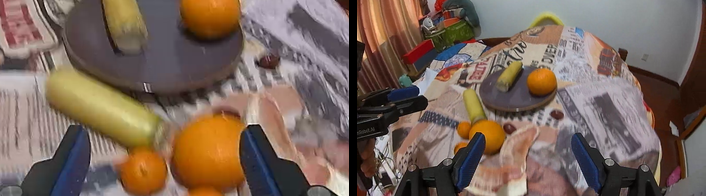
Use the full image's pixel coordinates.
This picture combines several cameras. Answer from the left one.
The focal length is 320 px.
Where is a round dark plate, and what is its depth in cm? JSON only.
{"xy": [160, 61], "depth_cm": 32.6}
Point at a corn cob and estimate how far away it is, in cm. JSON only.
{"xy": [122, 19], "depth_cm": 31.7}
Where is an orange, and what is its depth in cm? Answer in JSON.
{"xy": [210, 10], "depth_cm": 33.0}
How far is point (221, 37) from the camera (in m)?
0.357
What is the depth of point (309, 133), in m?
0.280
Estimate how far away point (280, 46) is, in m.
0.371
